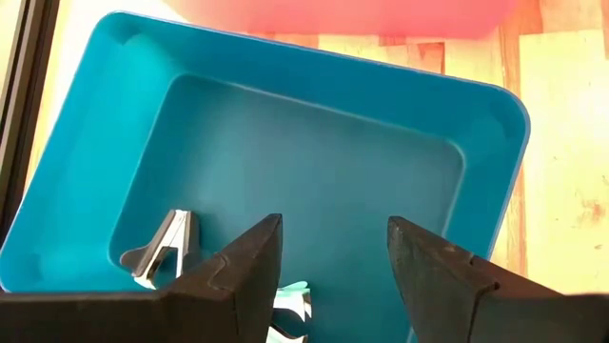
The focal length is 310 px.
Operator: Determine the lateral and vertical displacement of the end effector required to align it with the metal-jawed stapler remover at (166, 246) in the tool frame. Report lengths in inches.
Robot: 4.2 inches left; 2.4 inches down
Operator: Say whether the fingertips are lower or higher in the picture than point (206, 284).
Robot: higher
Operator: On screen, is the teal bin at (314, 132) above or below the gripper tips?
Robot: above
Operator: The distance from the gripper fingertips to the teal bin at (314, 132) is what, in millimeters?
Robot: 111 millimeters
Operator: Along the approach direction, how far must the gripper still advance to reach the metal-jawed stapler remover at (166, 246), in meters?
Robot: 0.082 meters
